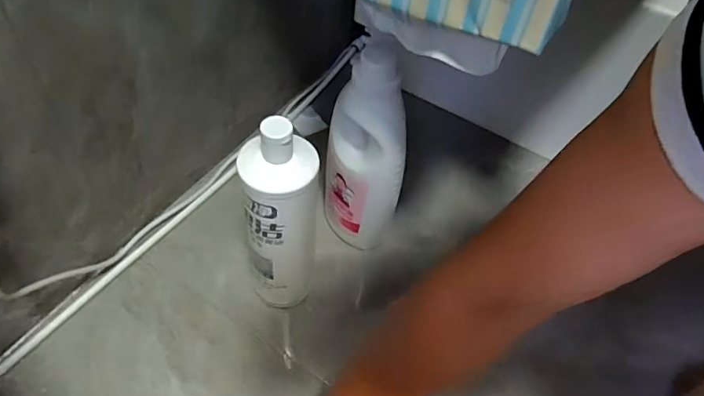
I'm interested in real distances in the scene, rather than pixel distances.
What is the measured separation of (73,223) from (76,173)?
0.058 meters

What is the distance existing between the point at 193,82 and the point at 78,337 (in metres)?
0.333

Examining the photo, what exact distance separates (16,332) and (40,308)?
0.033 m

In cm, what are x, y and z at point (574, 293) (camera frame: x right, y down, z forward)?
(14.1, 6.1, 30.0)

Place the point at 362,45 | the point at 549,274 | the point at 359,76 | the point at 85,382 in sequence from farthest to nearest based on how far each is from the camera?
1. the point at 362,45
2. the point at 85,382
3. the point at 359,76
4. the point at 549,274

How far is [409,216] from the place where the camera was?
68.2 cm

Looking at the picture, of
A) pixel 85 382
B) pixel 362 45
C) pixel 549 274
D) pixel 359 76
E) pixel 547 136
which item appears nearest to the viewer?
pixel 549 274

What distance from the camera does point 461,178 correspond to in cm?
77.2

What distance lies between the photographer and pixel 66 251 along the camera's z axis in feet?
1.733

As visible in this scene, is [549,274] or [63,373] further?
[63,373]

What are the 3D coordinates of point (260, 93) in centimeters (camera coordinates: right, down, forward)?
(-14.7, -16.8, 76.3)

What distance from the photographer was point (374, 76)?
447 millimetres

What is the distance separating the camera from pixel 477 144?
0.790 meters

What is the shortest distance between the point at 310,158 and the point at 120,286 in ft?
1.052

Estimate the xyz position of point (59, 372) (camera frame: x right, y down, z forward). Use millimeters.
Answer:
(-317, 188, 514)

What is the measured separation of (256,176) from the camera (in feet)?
1.347

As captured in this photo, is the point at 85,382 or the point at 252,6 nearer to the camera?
the point at 85,382

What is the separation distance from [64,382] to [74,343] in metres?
0.044

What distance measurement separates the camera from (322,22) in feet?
2.806

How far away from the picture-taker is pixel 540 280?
311mm

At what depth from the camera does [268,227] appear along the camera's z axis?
446 millimetres

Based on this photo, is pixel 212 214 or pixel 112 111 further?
pixel 212 214

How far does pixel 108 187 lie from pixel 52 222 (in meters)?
0.081
